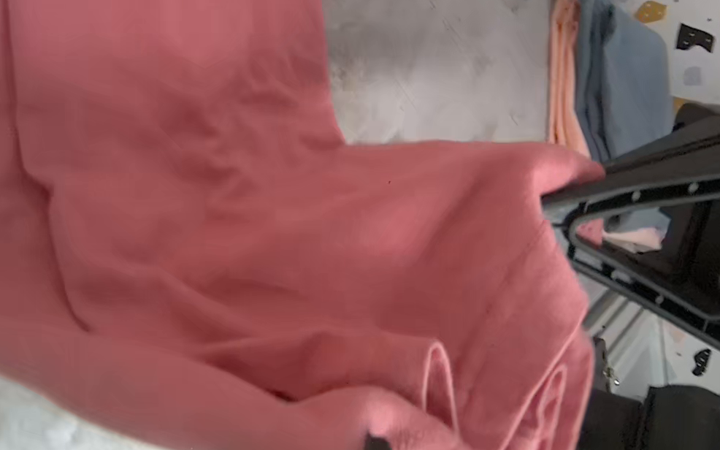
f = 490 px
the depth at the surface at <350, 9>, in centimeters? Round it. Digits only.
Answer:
29
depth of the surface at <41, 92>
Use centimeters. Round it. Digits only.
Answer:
18
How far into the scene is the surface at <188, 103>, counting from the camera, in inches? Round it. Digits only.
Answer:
8
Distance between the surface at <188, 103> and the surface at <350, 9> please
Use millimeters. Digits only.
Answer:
128
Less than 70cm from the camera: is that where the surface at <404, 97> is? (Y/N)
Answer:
Y
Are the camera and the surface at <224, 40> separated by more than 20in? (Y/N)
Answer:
N
